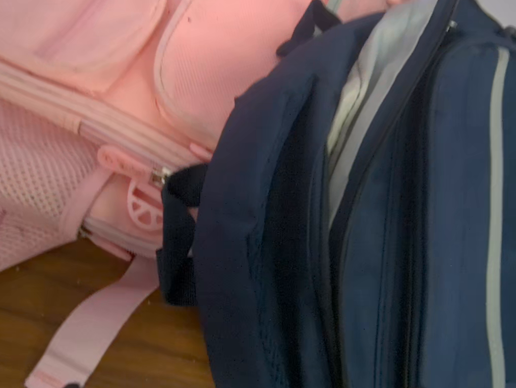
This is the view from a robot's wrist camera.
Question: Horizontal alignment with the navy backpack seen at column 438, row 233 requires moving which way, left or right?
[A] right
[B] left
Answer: [A]

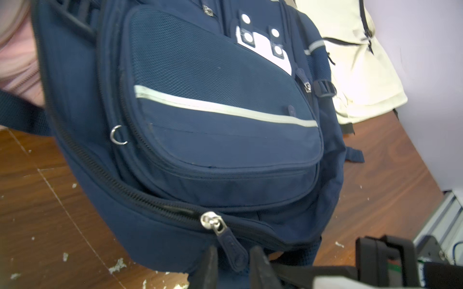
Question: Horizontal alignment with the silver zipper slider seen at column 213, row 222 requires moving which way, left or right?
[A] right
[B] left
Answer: [B]

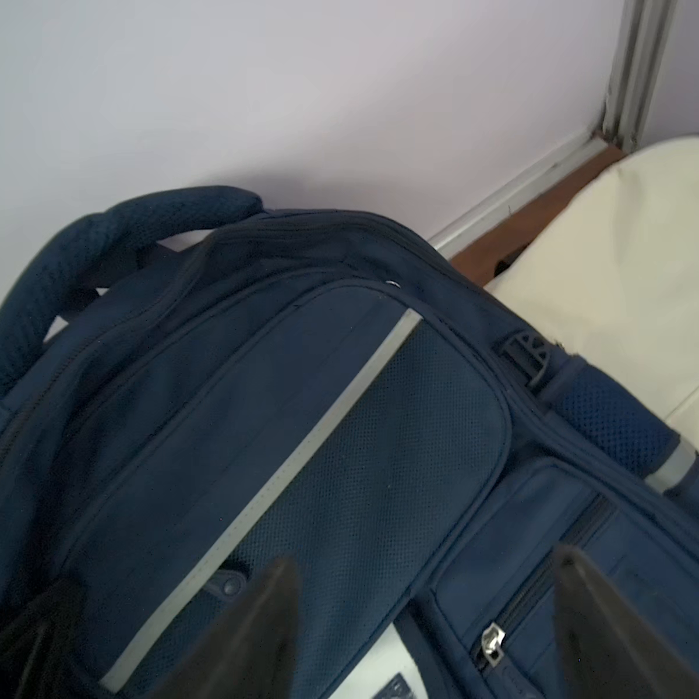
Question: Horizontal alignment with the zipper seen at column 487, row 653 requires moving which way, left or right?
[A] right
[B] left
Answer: [A]

